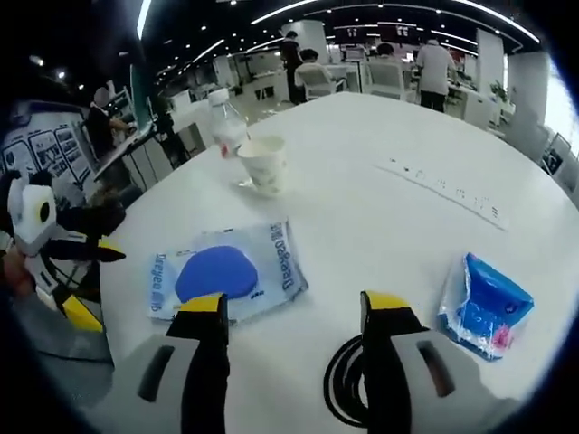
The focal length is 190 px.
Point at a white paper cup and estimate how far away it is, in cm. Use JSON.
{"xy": [272, 180], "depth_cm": 27.2}
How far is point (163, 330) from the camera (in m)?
0.166
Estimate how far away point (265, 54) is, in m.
3.656
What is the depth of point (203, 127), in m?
1.645
